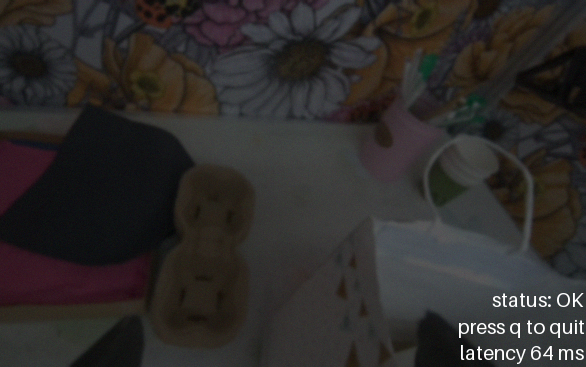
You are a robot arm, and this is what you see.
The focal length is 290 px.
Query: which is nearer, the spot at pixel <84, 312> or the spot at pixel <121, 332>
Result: the spot at pixel <121, 332>
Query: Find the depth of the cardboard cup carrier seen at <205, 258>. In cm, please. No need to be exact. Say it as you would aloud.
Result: thirty-seven centimetres
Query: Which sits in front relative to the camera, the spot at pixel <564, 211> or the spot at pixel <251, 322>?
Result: the spot at pixel <251, 322>
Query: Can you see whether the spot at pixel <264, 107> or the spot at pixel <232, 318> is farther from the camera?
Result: the spot at pixel <264, 107>
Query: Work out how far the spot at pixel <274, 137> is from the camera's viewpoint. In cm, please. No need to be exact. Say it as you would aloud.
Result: sixty-one centimetres
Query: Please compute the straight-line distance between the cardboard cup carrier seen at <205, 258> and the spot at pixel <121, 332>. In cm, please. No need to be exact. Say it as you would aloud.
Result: twenty-nine centimetres
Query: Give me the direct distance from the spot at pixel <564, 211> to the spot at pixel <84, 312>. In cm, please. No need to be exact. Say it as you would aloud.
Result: ninety-three centimetres
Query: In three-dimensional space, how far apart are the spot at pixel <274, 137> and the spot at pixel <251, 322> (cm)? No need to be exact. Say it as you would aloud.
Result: thirty-three centimetres
